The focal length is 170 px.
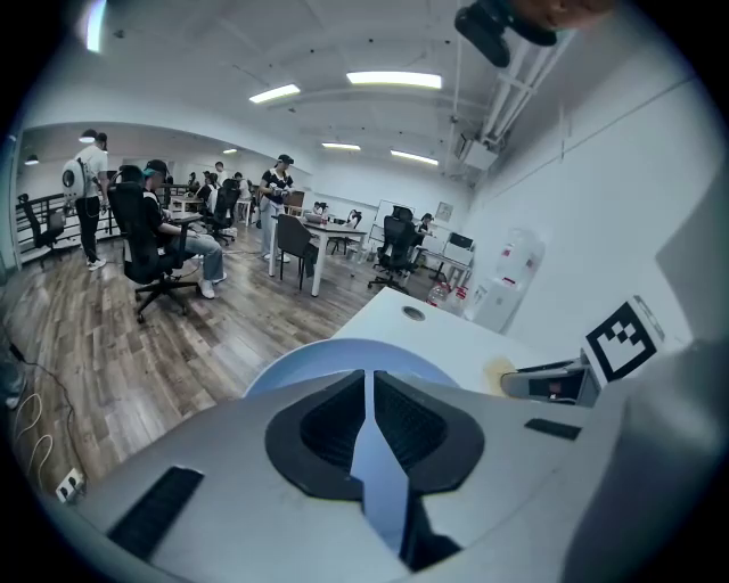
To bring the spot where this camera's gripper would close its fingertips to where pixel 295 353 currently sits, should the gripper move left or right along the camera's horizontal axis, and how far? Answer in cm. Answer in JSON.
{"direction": "left", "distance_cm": 9.0}

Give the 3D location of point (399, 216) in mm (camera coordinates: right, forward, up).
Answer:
(387, 2095, 924)

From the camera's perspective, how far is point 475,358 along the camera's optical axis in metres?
0.323

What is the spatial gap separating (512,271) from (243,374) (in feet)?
6.532

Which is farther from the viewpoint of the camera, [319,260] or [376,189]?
[376,189]

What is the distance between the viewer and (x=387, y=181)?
187.17 inches

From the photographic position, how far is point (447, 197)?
14.639 ft

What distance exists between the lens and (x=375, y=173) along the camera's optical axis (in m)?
4.763

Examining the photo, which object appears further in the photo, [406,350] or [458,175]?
[458,175]

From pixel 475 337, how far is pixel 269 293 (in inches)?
71.28

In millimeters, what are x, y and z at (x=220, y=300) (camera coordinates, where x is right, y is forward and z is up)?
(-1352, 1284, -102)

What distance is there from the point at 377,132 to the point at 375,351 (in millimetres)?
5215

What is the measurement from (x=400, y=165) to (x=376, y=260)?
311.2 centimetres

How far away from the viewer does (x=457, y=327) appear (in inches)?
17.10

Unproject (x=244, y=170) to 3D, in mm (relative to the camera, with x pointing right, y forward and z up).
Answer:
(-3679, 3827, 3513)

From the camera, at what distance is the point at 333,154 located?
4.838 meters

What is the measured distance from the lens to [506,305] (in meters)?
1.163

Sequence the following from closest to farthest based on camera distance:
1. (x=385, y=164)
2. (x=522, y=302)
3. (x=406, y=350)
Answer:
1. (x=406, y=350)
2. (x=522, y=302)
3. (x=385, y=164)

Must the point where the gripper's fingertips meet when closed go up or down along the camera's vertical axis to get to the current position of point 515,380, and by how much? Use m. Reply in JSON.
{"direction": "down", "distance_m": 0.060}

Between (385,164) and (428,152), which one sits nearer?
(428,152)

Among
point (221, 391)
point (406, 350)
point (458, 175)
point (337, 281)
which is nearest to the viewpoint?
point (406, 350)

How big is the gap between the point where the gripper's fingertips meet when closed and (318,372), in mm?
116

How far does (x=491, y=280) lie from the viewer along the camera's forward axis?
3.934 feet

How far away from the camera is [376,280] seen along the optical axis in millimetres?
2755

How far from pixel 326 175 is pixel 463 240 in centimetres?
489.8

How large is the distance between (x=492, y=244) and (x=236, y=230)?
4673mm

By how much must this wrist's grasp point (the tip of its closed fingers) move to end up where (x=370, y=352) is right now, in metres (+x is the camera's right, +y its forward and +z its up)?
(-0.005, 0.122, -0.035)
